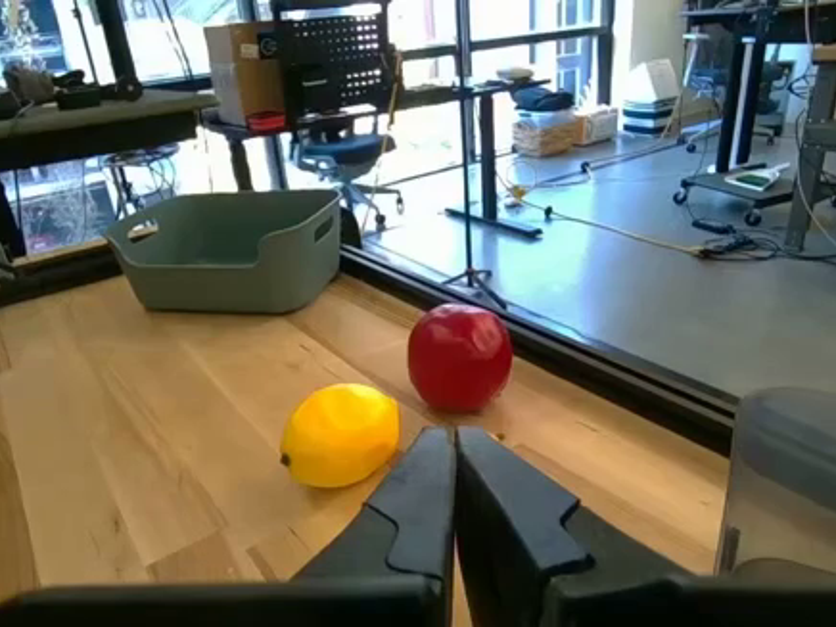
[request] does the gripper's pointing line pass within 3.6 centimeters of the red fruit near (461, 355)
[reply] No
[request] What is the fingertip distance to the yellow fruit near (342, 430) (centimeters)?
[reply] Roughly 21.4 centimeters
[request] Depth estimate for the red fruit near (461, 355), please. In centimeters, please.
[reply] Roughly 36.8 centimeters
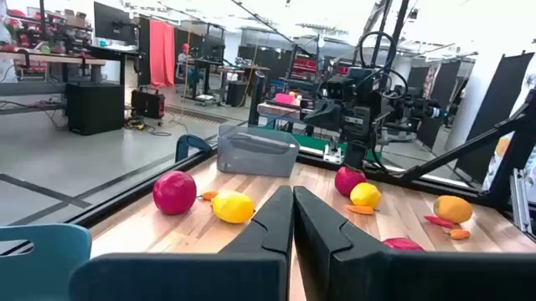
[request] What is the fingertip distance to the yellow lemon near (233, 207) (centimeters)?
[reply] Roughly 32.1 centimeters
